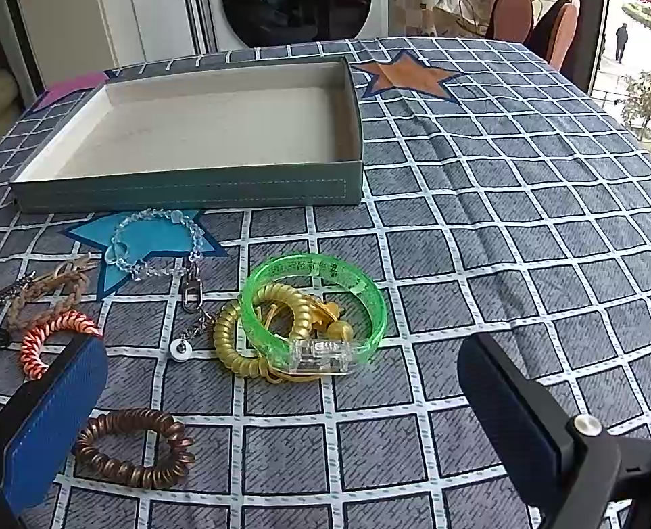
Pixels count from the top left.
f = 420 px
Prompt: Judging from the image, how far is the surface at 498,266 from the surface at 471,415 in cm?
Response: roughly 9.8 cm

Prompt: Seen from the camera, which is farther off, the surface at 490,63 or the surface at 471,415?
Response: the surface at 490,63

Prompt: Measure the surface at 490,63 to the surface at 68,42, straight line. In cm, please.
Response: roughly 107.7 cm

Prompt: I'm trying to tell which is farther from the camera, the surface at 230,147 or the surface at 483,311.
Response: the surface at 230,147

Prompt: how much further back is the surface at 68,42 compared to the surface at 406,186
In cm, please.
Response: roughly 57.3 cm

Prompt: Is the surface at 498,266 less than 20 cm away from where the picture was taken?
Response: no

